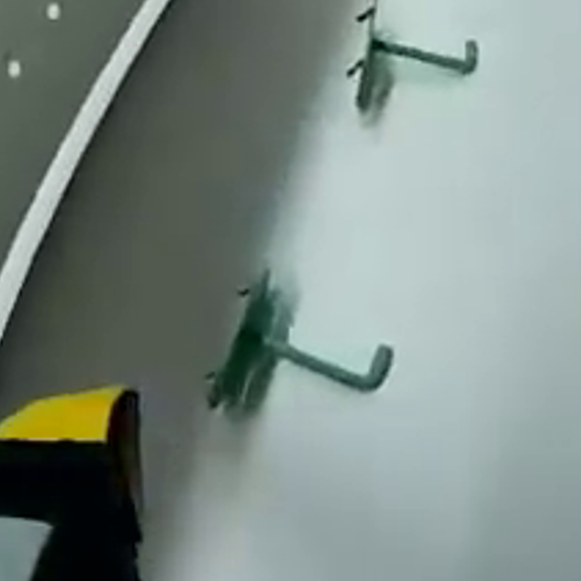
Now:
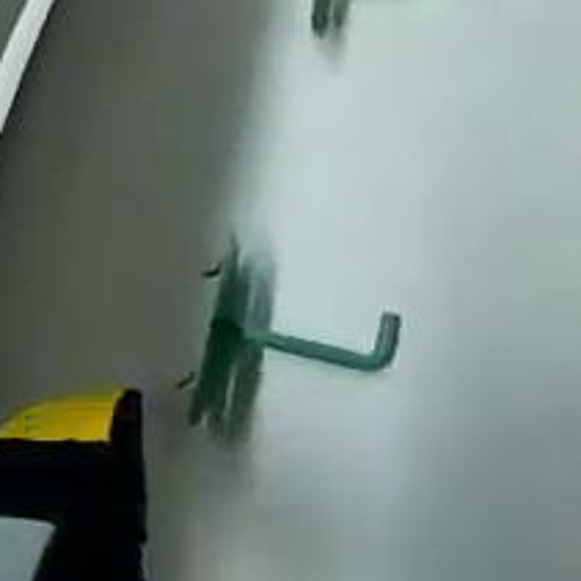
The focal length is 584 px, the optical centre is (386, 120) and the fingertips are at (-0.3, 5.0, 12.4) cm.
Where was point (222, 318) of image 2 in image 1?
[248, 329]
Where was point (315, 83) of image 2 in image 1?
[354, 152]
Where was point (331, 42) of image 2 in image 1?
[372, 118]
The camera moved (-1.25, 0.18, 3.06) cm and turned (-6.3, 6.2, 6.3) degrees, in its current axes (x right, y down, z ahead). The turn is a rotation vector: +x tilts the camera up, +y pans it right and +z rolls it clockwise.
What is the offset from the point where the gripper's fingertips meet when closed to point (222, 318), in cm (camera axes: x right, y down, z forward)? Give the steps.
Match in image 1: (248, 329)
Lens distortion: too large to triangulate
Estimated depth ≈ 12.2 cm
Right of the camera ≈ -3.7 cm
Down from the camera ≈ 4.4 cm
From the fingertips = (right, down, depth) - fingertips = (-3.7, 4.4, 12.2) - (-0.3, 5.0, 12.4) = (-3.4, -0.6, -0.2) cm
Between the fingers? maybe
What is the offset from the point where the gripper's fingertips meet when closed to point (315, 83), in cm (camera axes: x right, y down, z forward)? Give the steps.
Match in image 1: (354, 152)
Lens distortion: small
Corrected for the turn = (354, 152) rotated by (6.3, -6.2, -6.3) degrees = (290, 95)
Disparity in x = 290 - 315 = -25 px
Pixels from centre = 290 - 386 = -96 px
Depth = (focal length × move right - pixels from centre × move ahead) / disparity = (584 × (-1.25) - (-96) × 3.06) / (-25) = (-730 - (-293.76)) / (-25) = -436.24 / (-25) = 17.4 cm
Right of the camera = (x - centre x) × depth / focal length = (315 - 386) × 17.4 / 584 = -2.1 cm
Down from the camera = (y - centre y) × depth / focal length = (83 - 120) × 17.4 / 584 = -1.1 cm
From the fingertips = (right, down, depth) - fingertips = (-2.1, -1.1, 17.4) - (-0.3, 5.0, 12.4) = (-1.8, -6.1, 5.0) cm
Between the fingers? no
